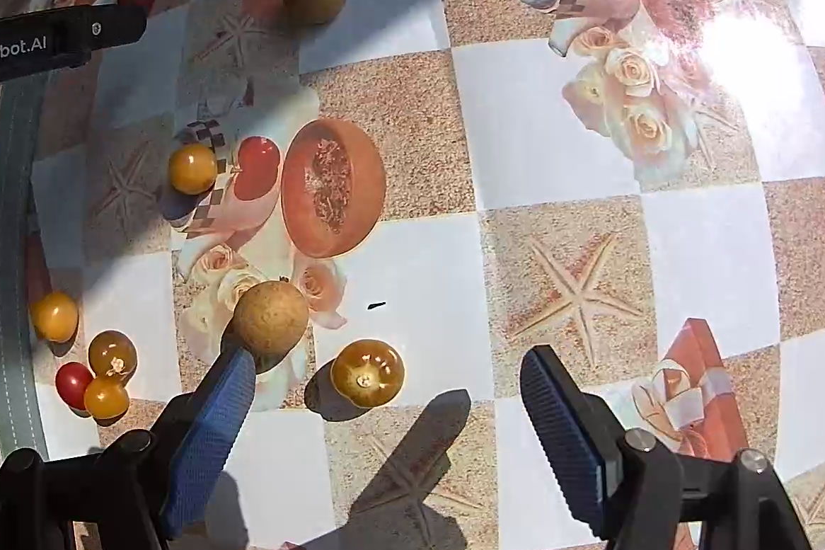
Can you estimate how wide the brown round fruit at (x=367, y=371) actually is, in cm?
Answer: about 2.2 centimetres
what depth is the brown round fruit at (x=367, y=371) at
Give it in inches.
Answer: about 5.2 inches
